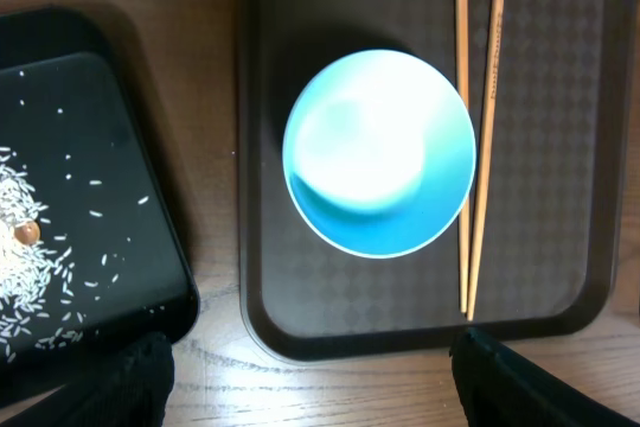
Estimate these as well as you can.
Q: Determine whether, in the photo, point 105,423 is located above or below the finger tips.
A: below
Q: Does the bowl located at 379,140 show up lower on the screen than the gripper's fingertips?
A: no
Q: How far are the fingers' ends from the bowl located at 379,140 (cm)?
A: 19.9
